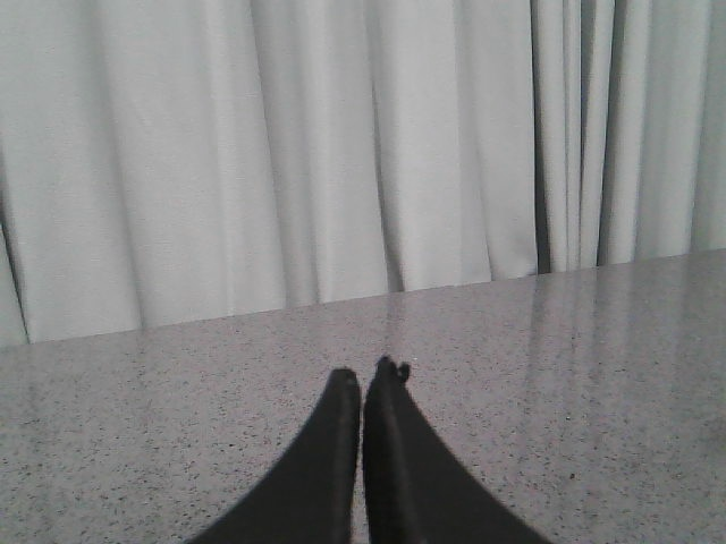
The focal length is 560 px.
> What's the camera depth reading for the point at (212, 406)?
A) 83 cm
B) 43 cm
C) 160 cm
B) 43 cm
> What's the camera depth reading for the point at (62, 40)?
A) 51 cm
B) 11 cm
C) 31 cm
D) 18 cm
A) 51 cm
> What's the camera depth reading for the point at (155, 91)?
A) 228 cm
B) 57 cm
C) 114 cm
B) 57 cm
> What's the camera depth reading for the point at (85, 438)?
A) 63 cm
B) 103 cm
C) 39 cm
C) 39 cm
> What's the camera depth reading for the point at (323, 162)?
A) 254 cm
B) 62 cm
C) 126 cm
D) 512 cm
B) 62 cm
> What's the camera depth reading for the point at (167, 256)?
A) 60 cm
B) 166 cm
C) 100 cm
A) 60 cm
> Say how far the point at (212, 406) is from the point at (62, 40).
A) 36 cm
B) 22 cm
A) 36 cm
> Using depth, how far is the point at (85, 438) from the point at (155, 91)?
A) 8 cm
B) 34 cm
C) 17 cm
B) 34 cm
